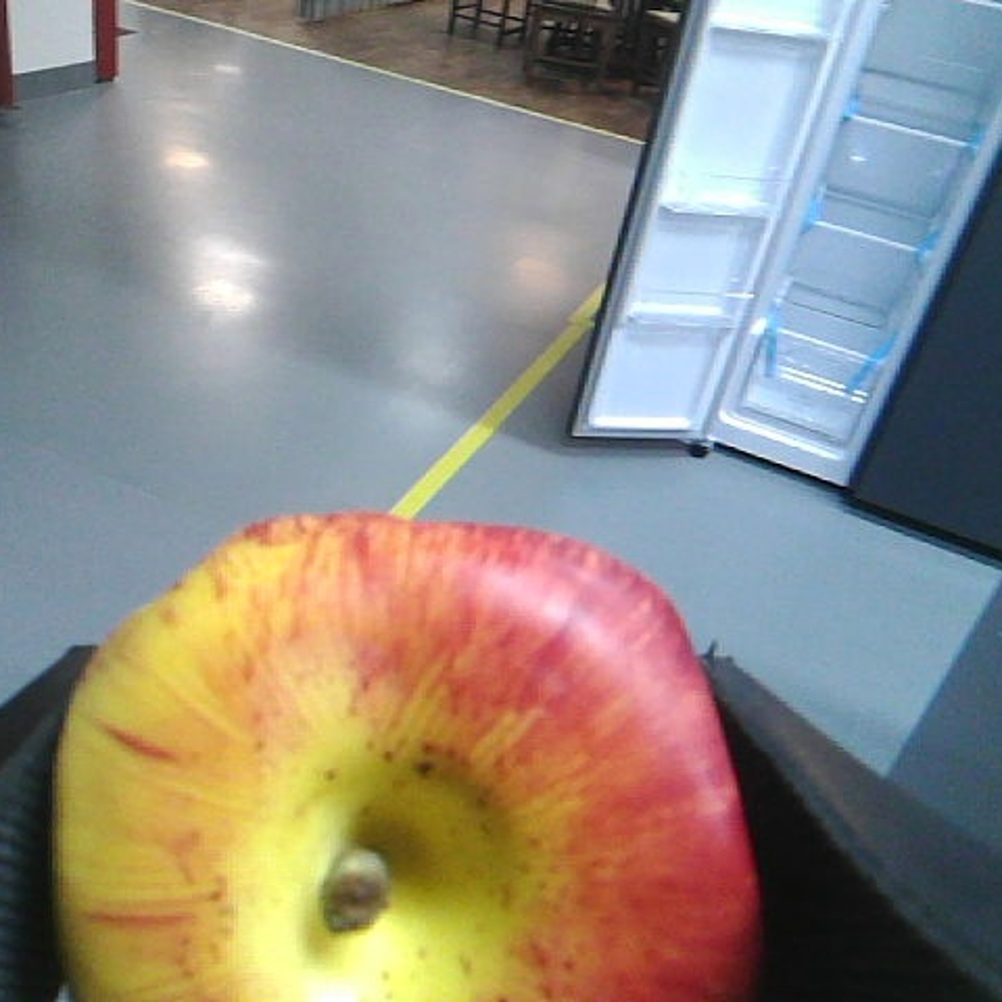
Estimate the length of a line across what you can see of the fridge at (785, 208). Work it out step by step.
Actual span: about 73.1 cm
Endpoints: (642, 165), (952, 258)
Span in pixels = sqrt((952 - 642)^2 + (258 - 165)^2) = 324 px
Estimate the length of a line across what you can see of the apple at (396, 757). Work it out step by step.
Actual span: about 6.0 cm
Endpoints: (59, 757), (727, 757)
Span in pixels = 727 - 59 = 668 px
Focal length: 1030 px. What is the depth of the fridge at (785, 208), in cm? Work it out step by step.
Distance from the camera = focal length * actual span / span in pixels = 1030 * 73.1 / 324 = 232.4 cm
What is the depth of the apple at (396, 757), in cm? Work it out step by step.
Distance from the camera = focal length * actual span / span in pixels = 1030 * 6.0 / 668 = 9.3 cm
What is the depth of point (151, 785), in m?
0.089
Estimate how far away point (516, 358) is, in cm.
303.2
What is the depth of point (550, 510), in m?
2.382
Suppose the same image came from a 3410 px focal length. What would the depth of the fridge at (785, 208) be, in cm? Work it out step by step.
Distance from the camera = focal length * actual span / span in pixels = 3410 * 73.1 / 324 = 769.4 cm
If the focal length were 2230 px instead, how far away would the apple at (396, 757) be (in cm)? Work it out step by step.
Distance from the camera = focal length * actual span / span in pixels = 2230 * 6.0 / 668 = 20.0 cm
